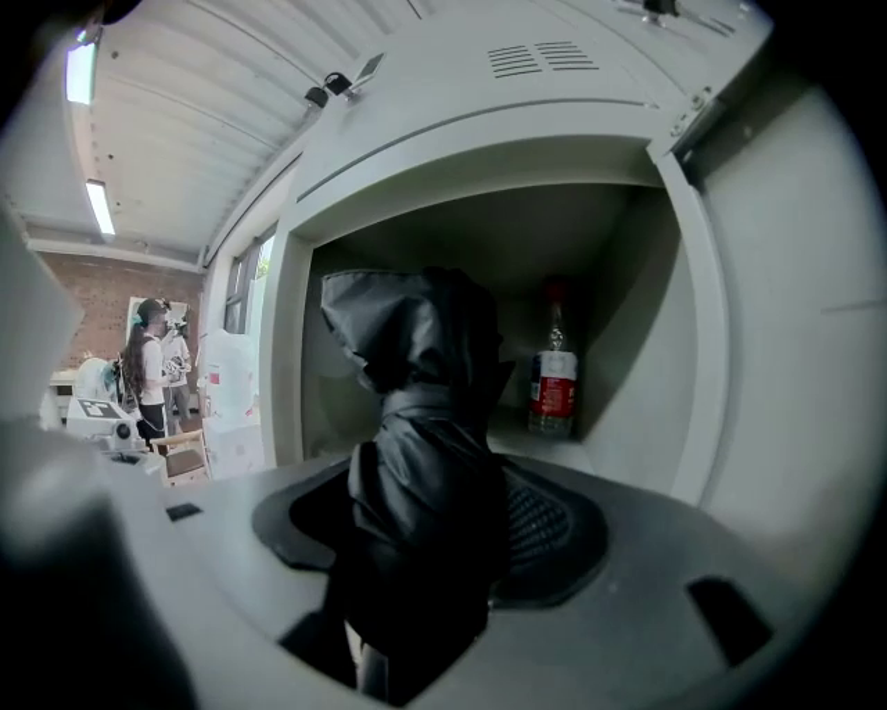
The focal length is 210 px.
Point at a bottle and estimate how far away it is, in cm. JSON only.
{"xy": [552, 377], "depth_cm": 26.0}
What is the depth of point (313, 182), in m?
0.131
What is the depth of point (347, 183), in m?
0.113
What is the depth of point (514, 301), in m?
0.396
